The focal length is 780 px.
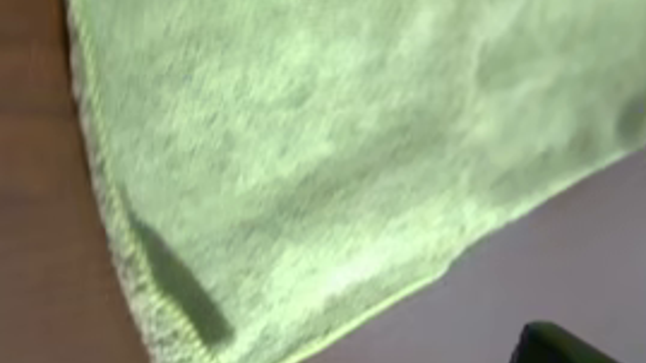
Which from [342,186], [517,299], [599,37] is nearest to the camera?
[342,186]

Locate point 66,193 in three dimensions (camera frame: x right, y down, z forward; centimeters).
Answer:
(-5.6, 0.3, 16.5)

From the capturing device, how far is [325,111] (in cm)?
21.7

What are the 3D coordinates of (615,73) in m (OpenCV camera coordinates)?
(0.113, -0.044, 0.327)

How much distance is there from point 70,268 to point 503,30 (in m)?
0.163

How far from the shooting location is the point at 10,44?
142 mm

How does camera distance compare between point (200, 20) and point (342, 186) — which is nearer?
point (200, 20)

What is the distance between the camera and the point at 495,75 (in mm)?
274

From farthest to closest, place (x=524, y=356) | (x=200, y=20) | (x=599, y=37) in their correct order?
(x=599, y=37)
(x=200, y=20)
(x=524, y=356)

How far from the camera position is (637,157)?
0.398 m

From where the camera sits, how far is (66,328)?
7.05 inches

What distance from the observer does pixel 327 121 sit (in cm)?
22.0

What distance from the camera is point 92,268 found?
17.9cm

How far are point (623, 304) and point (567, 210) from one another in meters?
0.120

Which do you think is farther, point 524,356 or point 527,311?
point 527,311

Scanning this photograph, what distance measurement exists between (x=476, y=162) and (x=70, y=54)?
166 millimetres

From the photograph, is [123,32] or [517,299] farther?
[517,299]

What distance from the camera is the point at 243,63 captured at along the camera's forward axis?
0.189 metres

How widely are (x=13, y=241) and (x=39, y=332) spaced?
2.6 centimetres

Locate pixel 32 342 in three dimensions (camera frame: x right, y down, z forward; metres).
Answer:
(-0.066, 0.037, 0.173)

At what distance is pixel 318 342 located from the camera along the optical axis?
248mm

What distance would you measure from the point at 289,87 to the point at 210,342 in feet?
0.234

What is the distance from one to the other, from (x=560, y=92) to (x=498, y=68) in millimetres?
48
